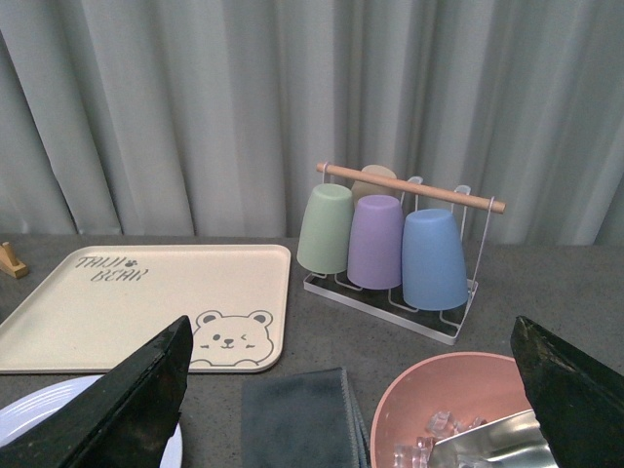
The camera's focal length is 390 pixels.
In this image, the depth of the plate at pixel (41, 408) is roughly 15 in.
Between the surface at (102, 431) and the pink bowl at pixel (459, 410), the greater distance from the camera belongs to the pink bowl at pixel (459, 410).
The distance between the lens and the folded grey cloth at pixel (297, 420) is 15 in.
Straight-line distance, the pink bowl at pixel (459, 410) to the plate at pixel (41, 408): 16 in.
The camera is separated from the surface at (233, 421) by 16 in.
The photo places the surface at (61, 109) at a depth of 24 in.
